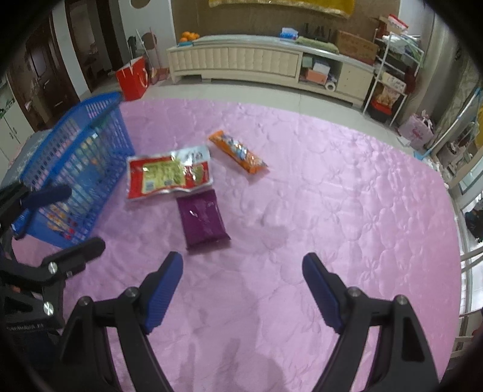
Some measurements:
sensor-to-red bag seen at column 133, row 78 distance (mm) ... 1097
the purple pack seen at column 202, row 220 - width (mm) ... 51
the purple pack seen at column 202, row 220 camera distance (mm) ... 225
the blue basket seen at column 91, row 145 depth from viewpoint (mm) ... 176
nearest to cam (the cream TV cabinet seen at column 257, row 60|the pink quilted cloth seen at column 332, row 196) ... pink quilted cloth
